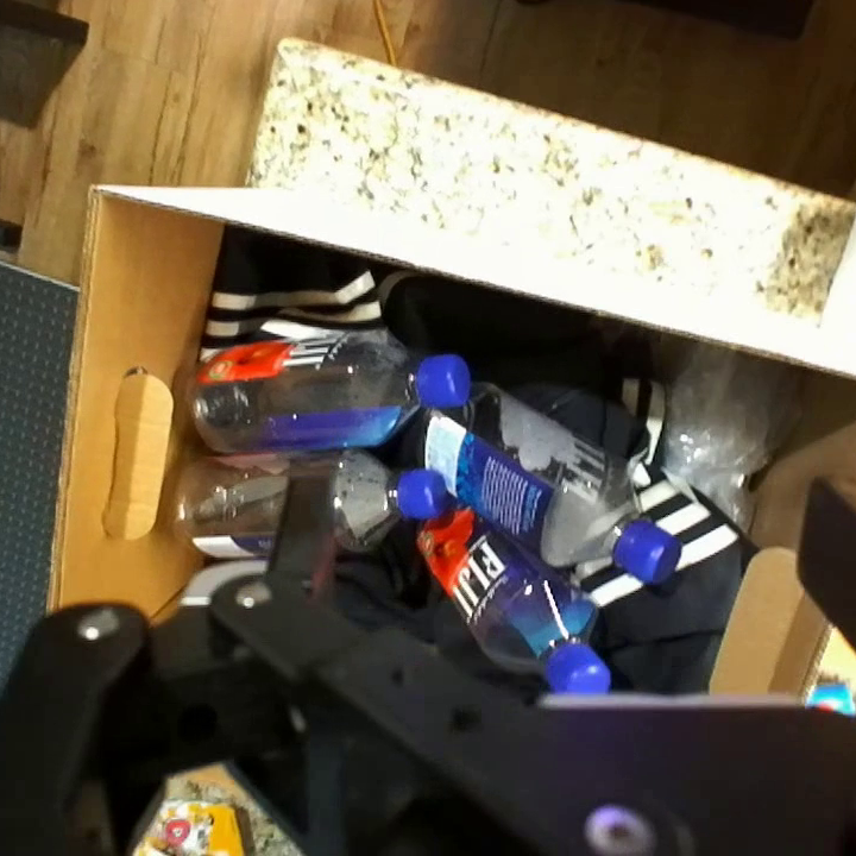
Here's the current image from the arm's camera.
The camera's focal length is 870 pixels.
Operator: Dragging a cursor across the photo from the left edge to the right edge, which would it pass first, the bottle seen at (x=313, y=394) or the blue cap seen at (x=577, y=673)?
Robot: The bottle
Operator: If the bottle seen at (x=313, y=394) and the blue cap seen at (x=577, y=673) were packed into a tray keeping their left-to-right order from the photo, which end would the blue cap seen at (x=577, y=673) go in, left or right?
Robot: Right
